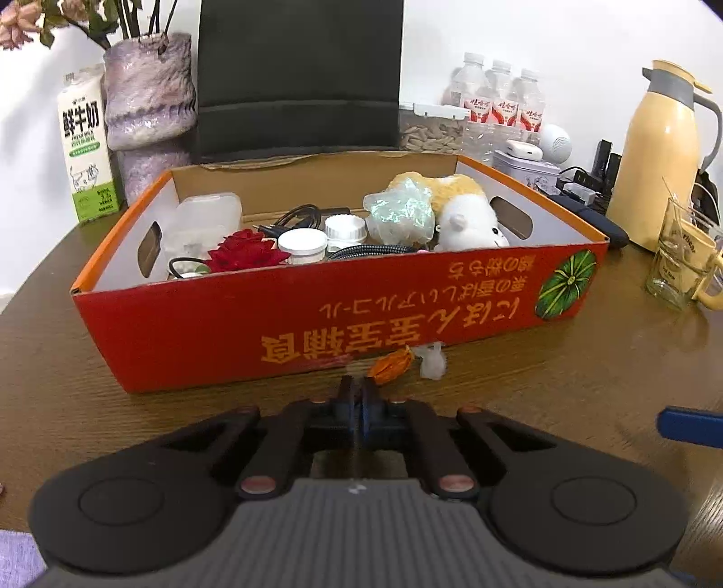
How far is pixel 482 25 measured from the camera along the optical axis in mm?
403

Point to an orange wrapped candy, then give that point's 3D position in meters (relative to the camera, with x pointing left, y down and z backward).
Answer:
(391, 361), at (-0.017, 0.030, -0.174)

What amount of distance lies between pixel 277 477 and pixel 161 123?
1.404 feet

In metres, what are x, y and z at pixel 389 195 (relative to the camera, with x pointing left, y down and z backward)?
(-0.025, -0.089, -0.269)

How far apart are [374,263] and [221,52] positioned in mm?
362

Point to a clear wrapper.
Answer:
(432, 361)

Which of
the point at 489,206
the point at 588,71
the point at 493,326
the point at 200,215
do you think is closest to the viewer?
the point at 493,326

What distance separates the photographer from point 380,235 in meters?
0.270

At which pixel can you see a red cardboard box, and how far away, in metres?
(316,317), 0.154 metres

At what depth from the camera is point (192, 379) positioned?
16.0cm

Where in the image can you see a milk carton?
(86, 149)

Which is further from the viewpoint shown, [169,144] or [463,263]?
[169,144]

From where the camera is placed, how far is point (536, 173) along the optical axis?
17.98 inches

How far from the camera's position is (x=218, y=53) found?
0.295 metres

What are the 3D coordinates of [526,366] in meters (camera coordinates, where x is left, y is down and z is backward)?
(-0.106, 0.040, -0.191)

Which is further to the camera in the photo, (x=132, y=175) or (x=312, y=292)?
(x=132, y=175)

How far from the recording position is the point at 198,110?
1.083 feet

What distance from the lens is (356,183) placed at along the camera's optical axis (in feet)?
1.148

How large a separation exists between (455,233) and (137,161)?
39.8 cm

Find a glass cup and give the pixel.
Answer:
(678,263)

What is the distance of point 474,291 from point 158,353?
16.6 cm

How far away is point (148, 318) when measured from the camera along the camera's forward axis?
5.03 inches
